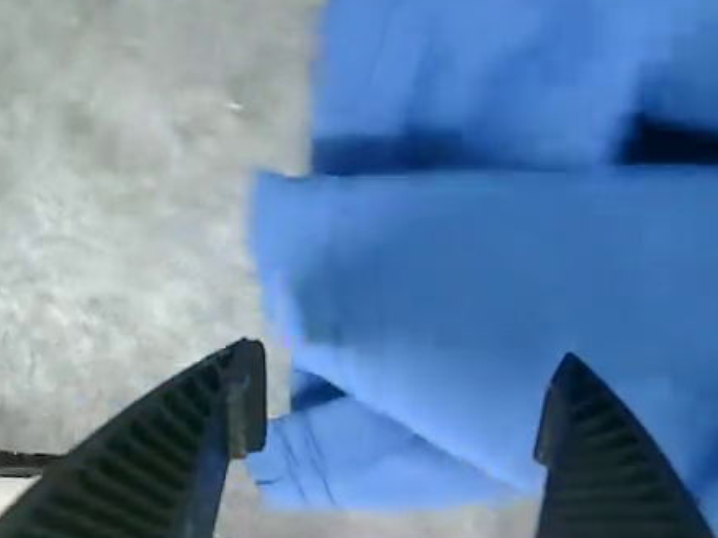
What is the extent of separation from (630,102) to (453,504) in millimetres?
120

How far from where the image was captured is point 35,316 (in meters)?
0.182

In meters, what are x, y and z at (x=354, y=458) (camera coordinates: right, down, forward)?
(-0.001, 0.049, 0.192)

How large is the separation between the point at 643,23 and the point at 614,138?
2.1cm

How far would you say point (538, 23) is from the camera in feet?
0.404

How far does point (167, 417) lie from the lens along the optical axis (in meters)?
0.105

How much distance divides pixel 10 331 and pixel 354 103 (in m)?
0.111

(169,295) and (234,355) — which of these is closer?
(234,355)

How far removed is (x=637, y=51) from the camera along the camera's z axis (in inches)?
4.91

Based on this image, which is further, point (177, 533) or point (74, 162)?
point (74, 162)

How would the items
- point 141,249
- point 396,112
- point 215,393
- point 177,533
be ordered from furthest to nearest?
point 141,249, point 396,112, point 215,393, point 177,533

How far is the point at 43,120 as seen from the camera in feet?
0.474

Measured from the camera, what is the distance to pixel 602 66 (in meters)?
0.126

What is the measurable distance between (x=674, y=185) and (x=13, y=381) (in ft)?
0.554

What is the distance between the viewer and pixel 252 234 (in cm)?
15.8

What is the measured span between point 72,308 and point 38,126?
0.051 meters

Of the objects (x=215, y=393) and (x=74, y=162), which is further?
(x=74, y=162)

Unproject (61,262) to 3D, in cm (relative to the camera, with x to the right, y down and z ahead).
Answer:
(-6.9, -0.2, 16.9)

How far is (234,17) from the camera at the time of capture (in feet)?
0.422

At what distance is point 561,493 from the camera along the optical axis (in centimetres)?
9.5

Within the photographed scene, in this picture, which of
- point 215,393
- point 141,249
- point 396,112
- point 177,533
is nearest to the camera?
point 177,533

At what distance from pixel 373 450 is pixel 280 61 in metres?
0.103

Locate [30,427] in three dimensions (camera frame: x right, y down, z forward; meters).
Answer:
(-0.094, 0.045, 0.209)
